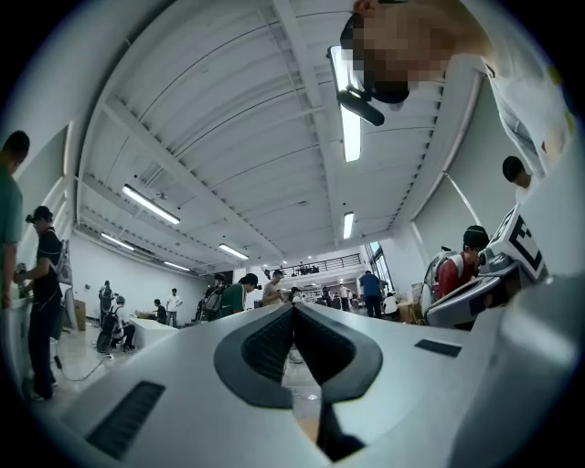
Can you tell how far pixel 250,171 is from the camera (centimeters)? I'd estimate 187.5 cm.
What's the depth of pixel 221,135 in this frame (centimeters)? Around 133.9 cm.
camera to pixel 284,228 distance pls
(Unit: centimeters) It's about 341.1 cm away.
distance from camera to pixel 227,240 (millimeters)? It's about 3697 mm away.
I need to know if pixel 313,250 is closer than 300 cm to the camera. Nope
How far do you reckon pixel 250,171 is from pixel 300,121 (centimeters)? Roughly 96.7 cm.
